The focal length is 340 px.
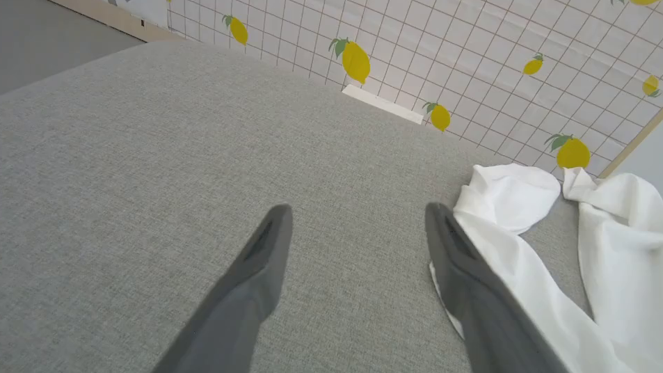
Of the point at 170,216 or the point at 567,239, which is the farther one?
the point at 567,239

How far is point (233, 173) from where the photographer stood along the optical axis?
252 millimetres

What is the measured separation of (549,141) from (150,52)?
0.858 metres

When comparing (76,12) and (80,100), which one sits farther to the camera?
(76,12)

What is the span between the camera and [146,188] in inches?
8.82

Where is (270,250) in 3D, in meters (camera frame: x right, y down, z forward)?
(-0.017, 0.017, 0.093)

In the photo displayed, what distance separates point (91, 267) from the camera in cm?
17.9

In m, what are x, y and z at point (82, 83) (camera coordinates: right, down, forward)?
(-0.222, -0.092, 0.308)

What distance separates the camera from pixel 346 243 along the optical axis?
22.5 centimetres

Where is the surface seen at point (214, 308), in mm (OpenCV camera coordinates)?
(-25, 26, 73)

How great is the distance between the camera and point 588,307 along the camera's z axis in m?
0.231

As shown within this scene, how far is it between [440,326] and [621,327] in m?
0.136

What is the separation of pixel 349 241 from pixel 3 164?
0.226m

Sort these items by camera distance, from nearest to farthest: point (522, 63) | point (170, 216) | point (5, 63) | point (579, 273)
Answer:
point (170, 216) < point (579, 273) < point (522, 63) < point (5, 63)

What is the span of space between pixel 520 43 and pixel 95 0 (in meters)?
1.218

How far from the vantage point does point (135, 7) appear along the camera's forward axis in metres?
1.025

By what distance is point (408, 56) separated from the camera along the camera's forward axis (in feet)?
2.718

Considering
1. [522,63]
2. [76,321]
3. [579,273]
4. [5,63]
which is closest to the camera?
[76,321]

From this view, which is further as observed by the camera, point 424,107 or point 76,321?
point 424,107

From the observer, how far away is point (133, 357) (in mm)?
154

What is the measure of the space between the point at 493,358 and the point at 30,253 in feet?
0.719

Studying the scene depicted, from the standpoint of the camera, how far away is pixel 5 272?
167 mm

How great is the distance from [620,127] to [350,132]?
76.9 cm
